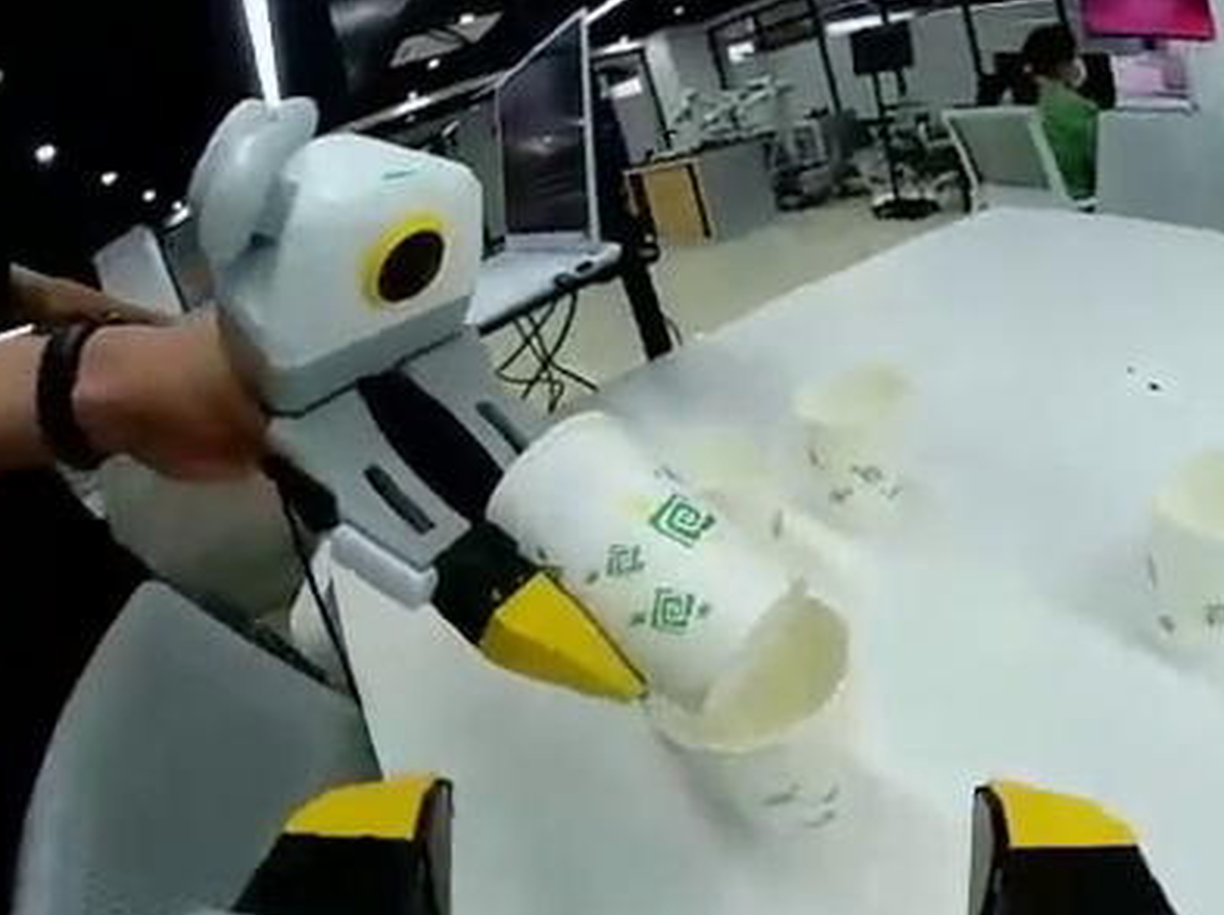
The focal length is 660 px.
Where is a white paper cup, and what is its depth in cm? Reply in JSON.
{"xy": [851, 418], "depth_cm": 36.6}
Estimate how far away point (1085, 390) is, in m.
0.471
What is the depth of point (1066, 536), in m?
0.344
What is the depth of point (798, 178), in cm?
485.6
